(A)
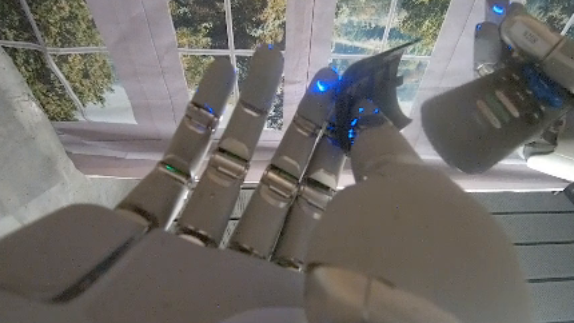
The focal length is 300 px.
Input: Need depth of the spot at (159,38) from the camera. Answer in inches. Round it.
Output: 25
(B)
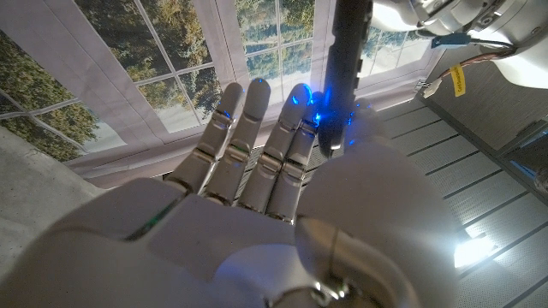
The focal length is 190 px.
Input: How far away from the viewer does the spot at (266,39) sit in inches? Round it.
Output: 23
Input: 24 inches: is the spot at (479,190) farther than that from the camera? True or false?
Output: true
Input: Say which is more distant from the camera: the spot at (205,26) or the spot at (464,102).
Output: spot at (464,102)
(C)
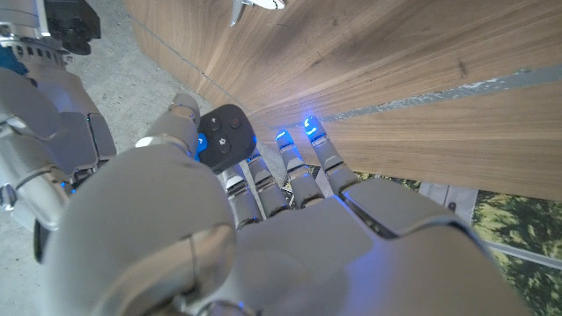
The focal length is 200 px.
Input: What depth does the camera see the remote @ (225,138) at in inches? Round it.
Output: 5
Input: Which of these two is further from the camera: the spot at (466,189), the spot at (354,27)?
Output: spot at (466,189)
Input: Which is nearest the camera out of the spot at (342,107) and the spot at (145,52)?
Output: spot at (342,107)
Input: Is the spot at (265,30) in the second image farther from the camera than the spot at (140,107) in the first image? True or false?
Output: false
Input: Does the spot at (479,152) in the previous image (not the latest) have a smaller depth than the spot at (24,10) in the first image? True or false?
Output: false
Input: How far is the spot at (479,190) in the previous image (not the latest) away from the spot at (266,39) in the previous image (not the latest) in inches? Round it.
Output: 74
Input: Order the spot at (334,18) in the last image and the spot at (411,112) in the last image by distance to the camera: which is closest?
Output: spot at (334,18) in the last image
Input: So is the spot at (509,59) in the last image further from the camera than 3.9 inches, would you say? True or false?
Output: true
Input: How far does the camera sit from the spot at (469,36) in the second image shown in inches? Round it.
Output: 7
